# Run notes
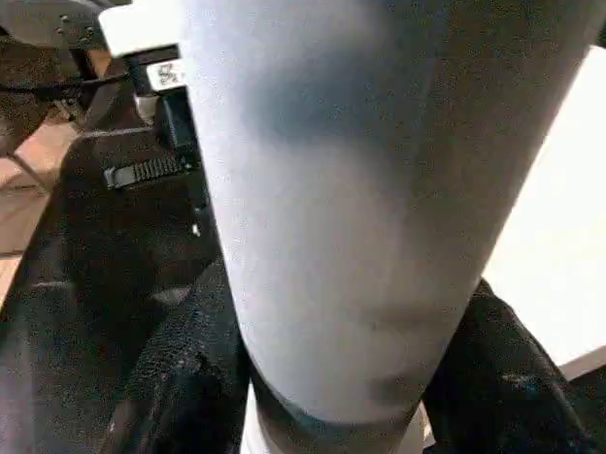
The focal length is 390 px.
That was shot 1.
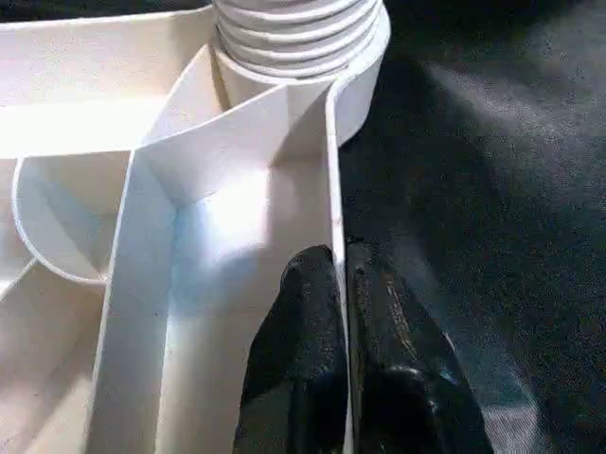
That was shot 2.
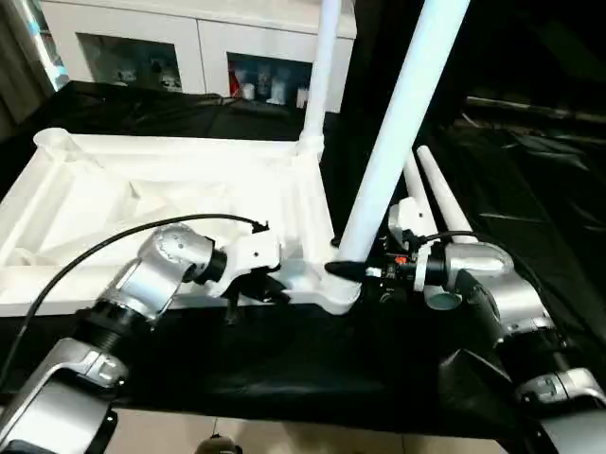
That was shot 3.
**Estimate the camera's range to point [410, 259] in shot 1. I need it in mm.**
about 54 mm

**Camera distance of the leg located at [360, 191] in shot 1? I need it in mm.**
about 48 mm

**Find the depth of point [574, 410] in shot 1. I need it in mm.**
about 56 mm

